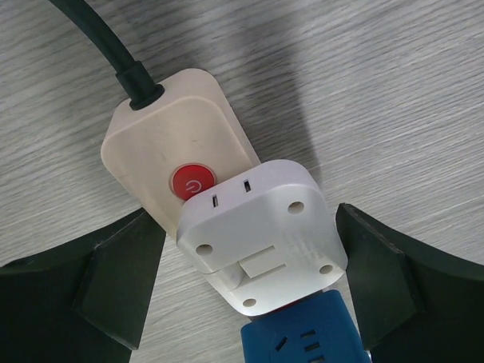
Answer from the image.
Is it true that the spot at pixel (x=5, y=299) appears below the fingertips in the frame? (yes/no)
Yes.
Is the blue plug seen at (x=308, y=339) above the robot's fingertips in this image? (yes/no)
No.
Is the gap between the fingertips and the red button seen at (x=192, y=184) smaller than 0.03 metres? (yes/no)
No.
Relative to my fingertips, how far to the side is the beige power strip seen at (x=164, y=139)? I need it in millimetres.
From here, 28 millimetres to the left.
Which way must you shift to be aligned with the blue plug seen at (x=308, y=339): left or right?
Right, no doubt.
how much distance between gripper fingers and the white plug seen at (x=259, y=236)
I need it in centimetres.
The gap is 4 centimetres.
